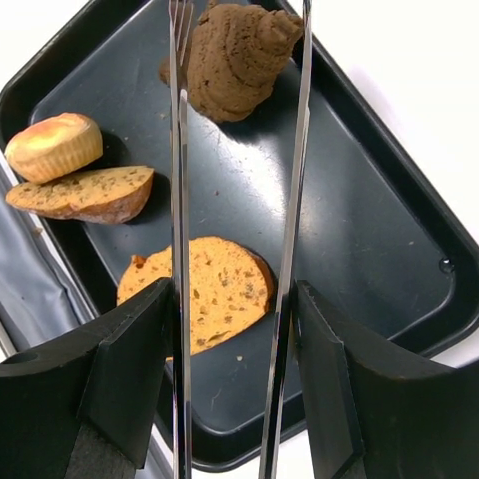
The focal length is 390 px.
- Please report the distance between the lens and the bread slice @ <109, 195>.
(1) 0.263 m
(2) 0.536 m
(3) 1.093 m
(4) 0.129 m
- (1)
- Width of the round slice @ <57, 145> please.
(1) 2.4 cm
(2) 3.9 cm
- (2)
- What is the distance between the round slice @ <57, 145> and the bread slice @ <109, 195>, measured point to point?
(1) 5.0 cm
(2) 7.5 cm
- (1)
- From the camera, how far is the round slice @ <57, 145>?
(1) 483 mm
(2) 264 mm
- (2)
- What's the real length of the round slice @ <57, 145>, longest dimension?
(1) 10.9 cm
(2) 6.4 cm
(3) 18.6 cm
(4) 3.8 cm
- (2)
